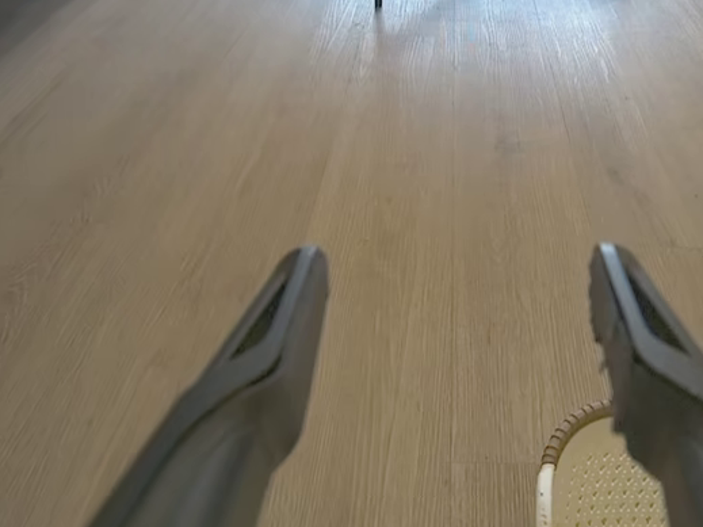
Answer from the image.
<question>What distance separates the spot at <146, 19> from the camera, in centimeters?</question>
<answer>137.1 centimeters</answer>
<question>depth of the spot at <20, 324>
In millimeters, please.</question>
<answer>802 millimeters</answer>
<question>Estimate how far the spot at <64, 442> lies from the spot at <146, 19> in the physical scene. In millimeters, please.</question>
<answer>957 millimeters</answer>
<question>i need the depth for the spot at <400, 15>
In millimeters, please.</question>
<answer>1348 millimeters</answer>
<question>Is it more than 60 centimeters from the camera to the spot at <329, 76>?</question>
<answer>Yes</answer>
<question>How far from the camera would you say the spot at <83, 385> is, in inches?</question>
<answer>28.9 inches</answer>
